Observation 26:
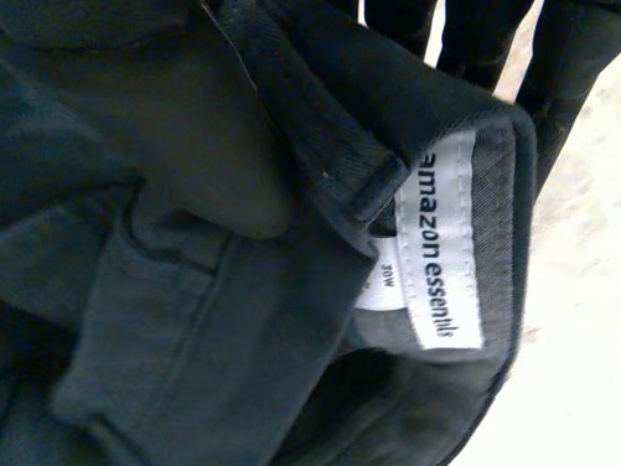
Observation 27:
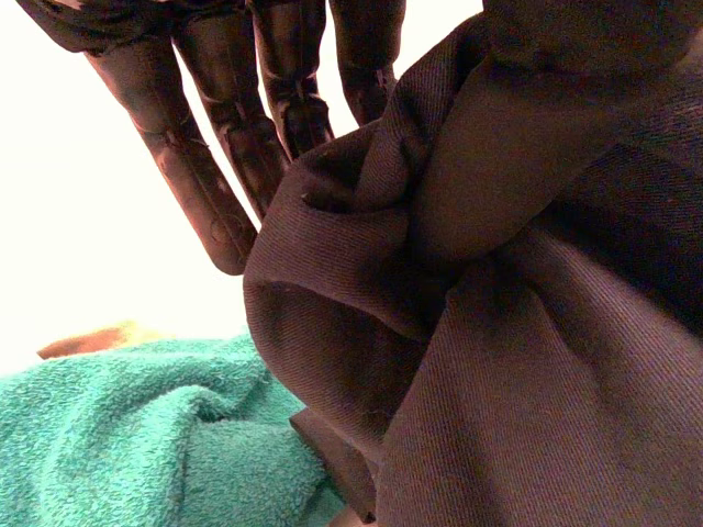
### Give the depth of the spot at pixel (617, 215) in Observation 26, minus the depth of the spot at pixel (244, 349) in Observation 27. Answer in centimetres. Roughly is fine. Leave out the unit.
29

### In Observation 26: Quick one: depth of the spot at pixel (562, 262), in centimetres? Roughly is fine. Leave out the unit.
63

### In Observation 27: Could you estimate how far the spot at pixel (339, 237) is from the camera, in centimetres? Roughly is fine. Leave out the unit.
8

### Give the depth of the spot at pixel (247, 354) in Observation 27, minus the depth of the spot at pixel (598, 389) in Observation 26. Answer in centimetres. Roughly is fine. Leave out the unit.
-31

